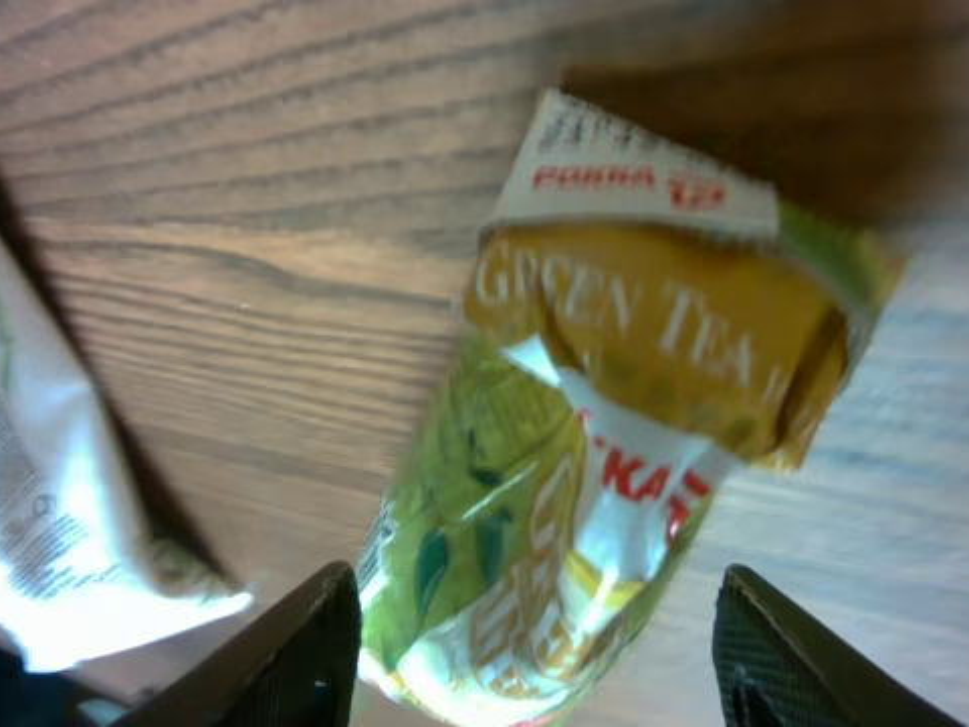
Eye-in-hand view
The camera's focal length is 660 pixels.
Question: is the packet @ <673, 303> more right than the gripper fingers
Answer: yep

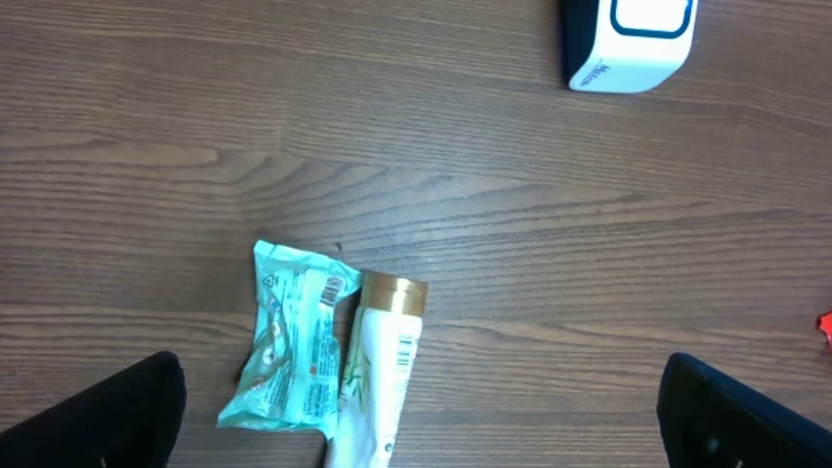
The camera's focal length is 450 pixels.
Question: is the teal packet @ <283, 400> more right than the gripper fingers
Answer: nope

